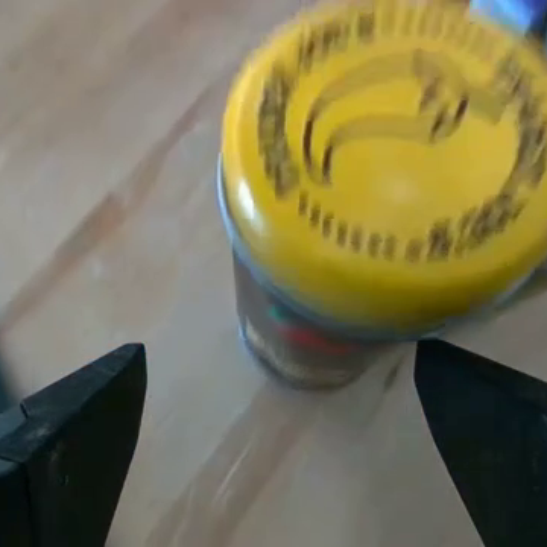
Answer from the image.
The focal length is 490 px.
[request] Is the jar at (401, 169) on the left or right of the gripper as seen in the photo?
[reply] Right.
